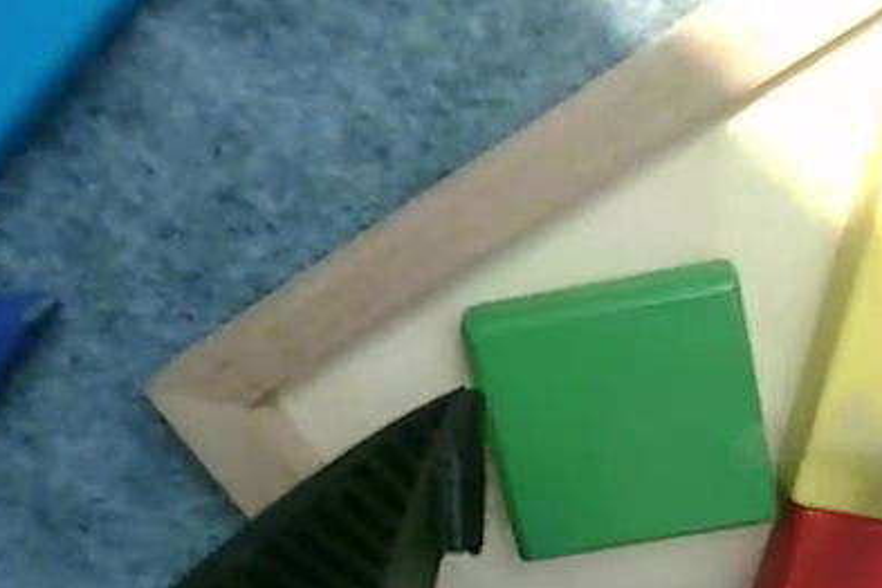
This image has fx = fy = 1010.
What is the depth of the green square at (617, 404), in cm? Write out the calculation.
Actual size ≈ 3.6 cm
Edge pixels: (596, 283), (643, 542)
Size in pixels = √((643 - 596)² + (542 - 283)²) = 263 px
Depth = focal length · actual size / size in pixels = 1010 · 3.6 / 263 = 13.8 cm
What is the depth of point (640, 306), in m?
0.126
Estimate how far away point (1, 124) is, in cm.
12.1
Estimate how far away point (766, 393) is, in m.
0.137
